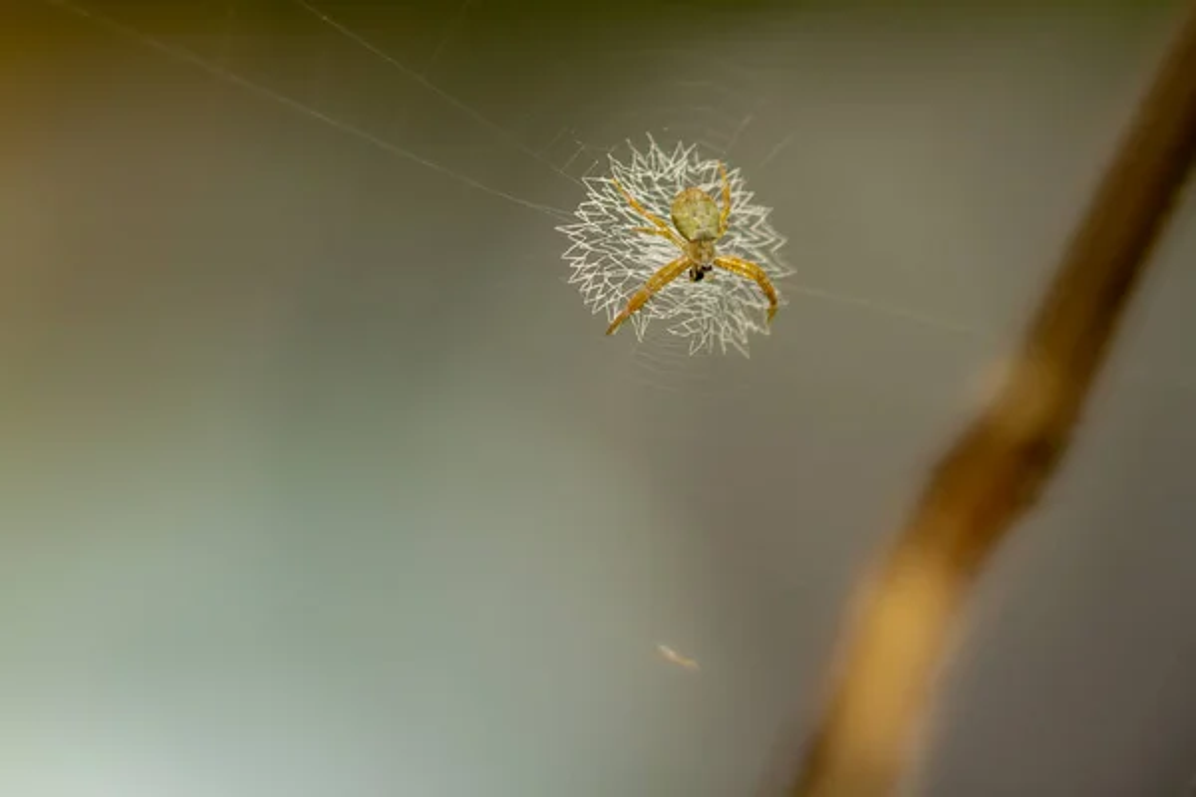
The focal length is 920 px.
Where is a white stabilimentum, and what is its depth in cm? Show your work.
Location: (642, 254)
Edge pixels: (587, 192), (780, 317)
Size in the image = √((780 − 587)² + (317 − 192)²) = 230 px
Physical size ≈ 1.3 cm
Depth = focal length × physical size / size in the image = 920 × 1.3 / 230 = 5.2 cm
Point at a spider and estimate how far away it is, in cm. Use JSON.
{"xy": [692, 246], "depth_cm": 5.1}
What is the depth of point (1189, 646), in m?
0.05
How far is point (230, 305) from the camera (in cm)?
4.6
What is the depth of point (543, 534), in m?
0.05
